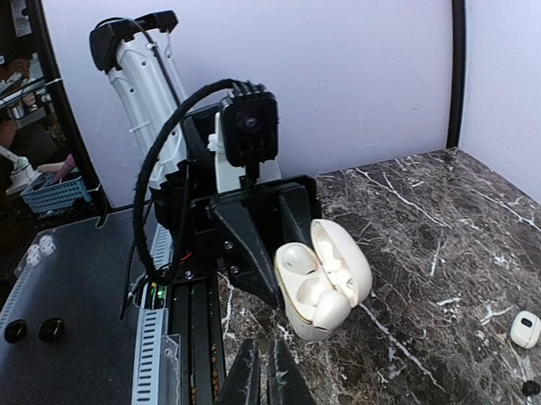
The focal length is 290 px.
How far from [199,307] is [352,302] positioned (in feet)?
1.108

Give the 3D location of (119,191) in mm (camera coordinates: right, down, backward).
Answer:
(-362, -31, -675)

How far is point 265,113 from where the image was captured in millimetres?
175

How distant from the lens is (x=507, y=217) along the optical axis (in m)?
0.438

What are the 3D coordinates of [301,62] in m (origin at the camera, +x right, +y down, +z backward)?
(0.087, -0.315, -0.595)

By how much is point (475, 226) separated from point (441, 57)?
492 mm

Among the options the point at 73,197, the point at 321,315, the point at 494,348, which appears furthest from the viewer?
the point at 73,197

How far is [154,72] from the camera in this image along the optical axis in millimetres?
297

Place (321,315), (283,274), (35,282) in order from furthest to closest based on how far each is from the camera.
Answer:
(35,282)
(283,274)
(321,315)

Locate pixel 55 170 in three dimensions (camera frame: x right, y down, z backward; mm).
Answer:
(-695, -109, -799)

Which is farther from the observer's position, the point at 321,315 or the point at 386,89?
the point at 386,89

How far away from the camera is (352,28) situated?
0.566m

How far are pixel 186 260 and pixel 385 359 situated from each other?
1.151ft

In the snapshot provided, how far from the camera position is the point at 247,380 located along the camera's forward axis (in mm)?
66

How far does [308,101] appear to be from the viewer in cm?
64.5

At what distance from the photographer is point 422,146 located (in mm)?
760

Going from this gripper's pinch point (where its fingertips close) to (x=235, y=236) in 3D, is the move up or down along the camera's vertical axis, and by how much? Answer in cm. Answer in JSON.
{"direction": "up", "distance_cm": 3.1}

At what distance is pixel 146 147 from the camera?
390mm

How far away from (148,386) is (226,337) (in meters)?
0.125

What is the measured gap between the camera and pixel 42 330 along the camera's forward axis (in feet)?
1.158

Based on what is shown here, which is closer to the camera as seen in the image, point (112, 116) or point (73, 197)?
point (112, 116)

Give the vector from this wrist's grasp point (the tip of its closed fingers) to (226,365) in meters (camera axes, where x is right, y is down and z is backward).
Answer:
(-0.046, 0.153, -0.231)

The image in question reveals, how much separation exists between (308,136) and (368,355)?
521mm

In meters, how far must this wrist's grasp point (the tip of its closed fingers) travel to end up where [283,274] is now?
0.051

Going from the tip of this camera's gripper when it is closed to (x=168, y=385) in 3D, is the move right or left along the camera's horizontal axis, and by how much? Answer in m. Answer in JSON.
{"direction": "left", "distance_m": 0.118}

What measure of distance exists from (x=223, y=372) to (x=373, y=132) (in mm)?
656
